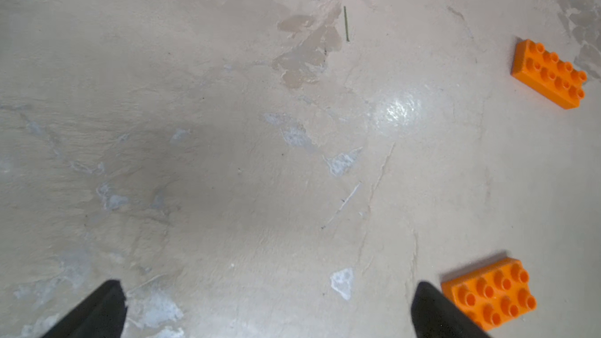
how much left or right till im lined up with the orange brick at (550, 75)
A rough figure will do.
Right by 24 cm

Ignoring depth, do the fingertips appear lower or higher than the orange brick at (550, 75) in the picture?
Lower

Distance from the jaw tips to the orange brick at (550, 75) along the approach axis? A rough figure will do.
18 cm

